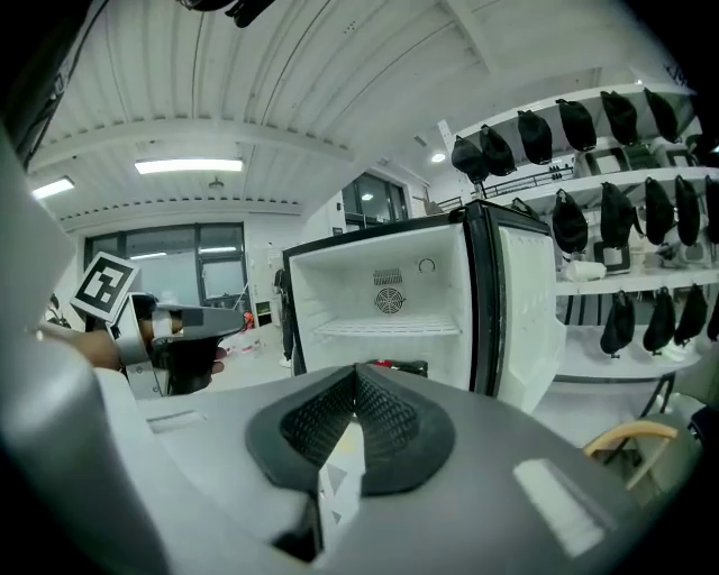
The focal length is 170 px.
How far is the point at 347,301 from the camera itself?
0.641m

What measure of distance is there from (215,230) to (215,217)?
300mm

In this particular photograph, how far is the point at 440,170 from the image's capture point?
4314mm

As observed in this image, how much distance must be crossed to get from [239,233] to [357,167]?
9.555 ft

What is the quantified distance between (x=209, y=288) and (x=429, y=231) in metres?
4.175

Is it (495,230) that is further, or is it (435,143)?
(435,143)

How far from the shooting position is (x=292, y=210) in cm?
375.2

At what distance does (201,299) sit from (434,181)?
7224 millimetres

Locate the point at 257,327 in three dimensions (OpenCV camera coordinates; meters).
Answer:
(-1.911, 0.847, 2.923)

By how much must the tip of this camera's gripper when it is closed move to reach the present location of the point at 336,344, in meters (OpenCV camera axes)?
(-0.068, 0.162, 0.468)

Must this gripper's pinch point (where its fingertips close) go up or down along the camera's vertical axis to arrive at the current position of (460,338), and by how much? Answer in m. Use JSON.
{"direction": "down", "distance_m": 0.070}

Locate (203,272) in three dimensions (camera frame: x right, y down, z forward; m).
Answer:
(-3.230, -0.229, 2.841)

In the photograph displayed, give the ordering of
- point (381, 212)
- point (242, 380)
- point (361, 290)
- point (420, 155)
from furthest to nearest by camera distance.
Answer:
point (381, 212)
point (420, 155)
point (242, 380)
point (361, 290)

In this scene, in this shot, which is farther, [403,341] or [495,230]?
[403,341]

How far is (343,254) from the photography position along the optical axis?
426mm

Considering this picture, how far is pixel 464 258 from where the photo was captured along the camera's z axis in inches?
11.26

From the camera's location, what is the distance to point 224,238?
10.223 feet

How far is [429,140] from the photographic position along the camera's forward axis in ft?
10.387

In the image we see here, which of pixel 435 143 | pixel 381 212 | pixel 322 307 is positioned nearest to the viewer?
pixel 322 307

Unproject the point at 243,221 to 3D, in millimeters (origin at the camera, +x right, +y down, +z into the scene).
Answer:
(-2570, -1383, 3269)

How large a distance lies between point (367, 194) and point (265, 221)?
3429 mm

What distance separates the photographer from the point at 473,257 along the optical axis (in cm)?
27.6

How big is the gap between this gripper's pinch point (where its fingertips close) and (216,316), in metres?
0.175

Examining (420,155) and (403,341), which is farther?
(420,155)

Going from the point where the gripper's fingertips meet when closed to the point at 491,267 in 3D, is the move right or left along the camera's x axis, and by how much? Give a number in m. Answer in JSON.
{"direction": "right", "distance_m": 0.222}

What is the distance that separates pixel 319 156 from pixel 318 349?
2.570 m

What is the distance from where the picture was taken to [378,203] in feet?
18.043
